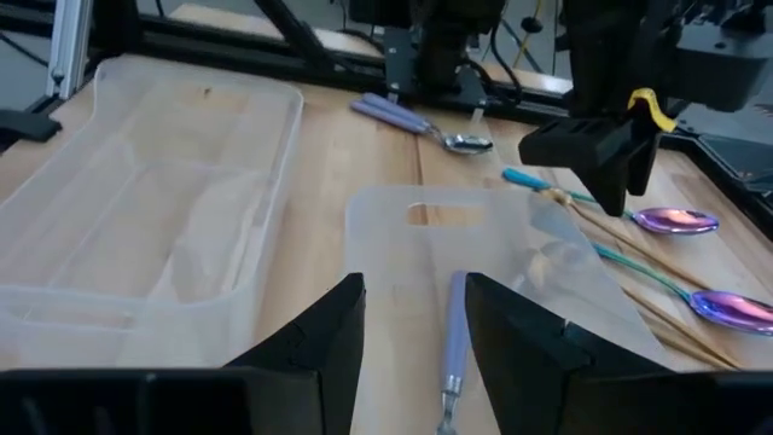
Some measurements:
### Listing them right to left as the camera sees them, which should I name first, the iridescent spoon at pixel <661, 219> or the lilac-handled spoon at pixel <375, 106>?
the iridescent spoon

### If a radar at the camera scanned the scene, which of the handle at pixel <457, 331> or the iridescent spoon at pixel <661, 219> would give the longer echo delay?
the iridescent spoon

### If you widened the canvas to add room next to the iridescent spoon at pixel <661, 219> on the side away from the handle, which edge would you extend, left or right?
right

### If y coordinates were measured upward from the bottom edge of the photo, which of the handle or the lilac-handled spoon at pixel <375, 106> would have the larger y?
the lilac-handled spoon

